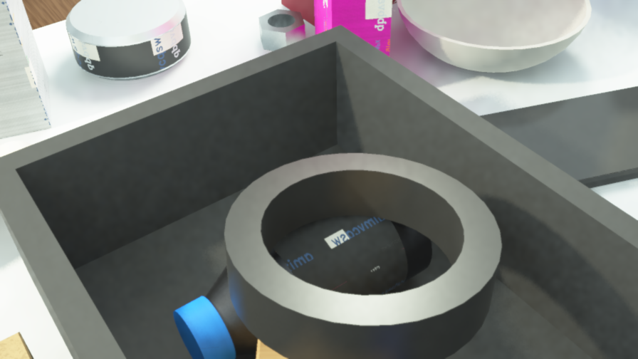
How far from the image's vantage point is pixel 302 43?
0.373 metres

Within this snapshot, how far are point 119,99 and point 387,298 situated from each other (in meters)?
0.305

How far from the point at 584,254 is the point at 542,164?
0.136 feet

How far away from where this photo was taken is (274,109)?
0.374 metres

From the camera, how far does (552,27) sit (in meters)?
0.498

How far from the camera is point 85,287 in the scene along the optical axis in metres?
0.343

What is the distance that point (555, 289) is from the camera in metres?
0.306

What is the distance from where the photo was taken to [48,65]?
0.503 m

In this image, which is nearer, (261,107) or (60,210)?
(60,210)

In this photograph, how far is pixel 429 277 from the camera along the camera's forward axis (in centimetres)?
34.2

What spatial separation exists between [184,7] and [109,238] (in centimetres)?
21.2

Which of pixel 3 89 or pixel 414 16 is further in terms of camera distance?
pixel 414 16

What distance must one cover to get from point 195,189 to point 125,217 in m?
0.040

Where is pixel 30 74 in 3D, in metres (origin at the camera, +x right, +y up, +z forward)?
(-0.176, 0.064, 0.418)

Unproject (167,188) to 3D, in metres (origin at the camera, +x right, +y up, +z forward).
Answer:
(-0.079, -0.005, 0.359)

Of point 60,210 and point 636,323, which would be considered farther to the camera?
point 60,210

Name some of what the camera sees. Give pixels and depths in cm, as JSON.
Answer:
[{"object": "can", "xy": [128, 37], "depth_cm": 46.3}, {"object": "bowl", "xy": [495, 30], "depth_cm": 51.6}, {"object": "nut", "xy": [280, 28], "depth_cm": 50.0}]

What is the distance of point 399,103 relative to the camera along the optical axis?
34.8 centimetres
